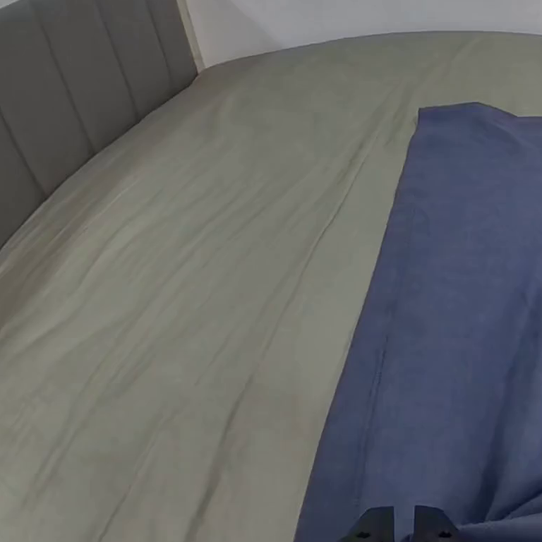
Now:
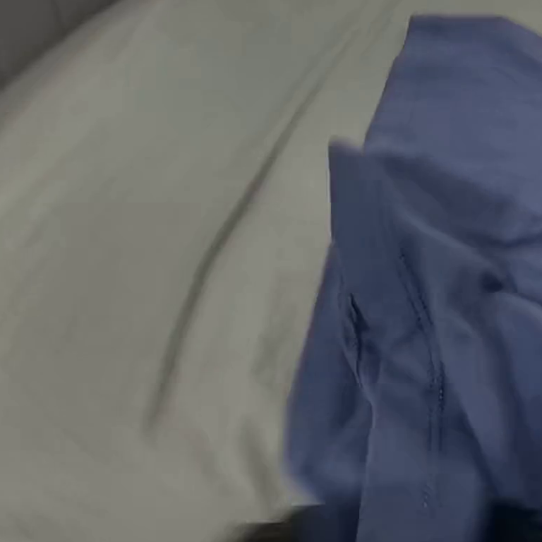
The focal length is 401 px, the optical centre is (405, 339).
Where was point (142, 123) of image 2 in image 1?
[254, 175]
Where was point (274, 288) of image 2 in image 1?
[361, 249]
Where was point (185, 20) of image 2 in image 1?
[259, 108]
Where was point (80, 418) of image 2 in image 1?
[243, 314]
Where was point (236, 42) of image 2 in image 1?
[306, 126]
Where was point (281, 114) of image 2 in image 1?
[351, 170]
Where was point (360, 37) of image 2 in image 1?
[391, 122]
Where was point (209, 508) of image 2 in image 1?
[330, 340]
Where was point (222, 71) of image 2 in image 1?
[303, 145]
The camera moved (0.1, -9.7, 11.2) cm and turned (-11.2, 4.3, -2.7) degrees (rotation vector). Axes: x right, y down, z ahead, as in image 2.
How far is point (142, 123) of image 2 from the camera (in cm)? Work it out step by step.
In image 1: (254, 175)
Lens distortion: too large to triangulate
Estimated depth ≈ 19.2 cm
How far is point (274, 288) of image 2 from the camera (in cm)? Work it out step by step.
In image 1: (361, 249)
Lens distortion: small
With the camera's turn undone = (361, 249) rotated by (11.2, -4.3, 2.7) degrees = (333, 157)
Shift in y = 157 - 288 = -131 px
Pixels from centre = 157 - 339 = -182 px
Depth = (focal length × move down - pixels from centre × move ahead) / shift = (401 × (-9.7) - (-182) × 11.2) / (-131) = (-3889.7 - (-2038.4)) / (-131) = -1851.3 / (-131) = 14.1 cm
